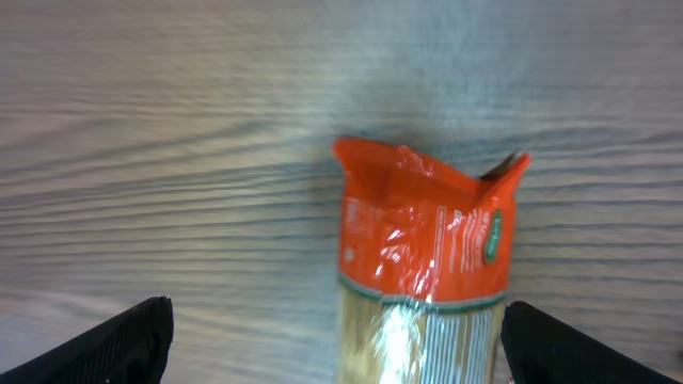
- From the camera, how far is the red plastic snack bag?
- About 143 mm
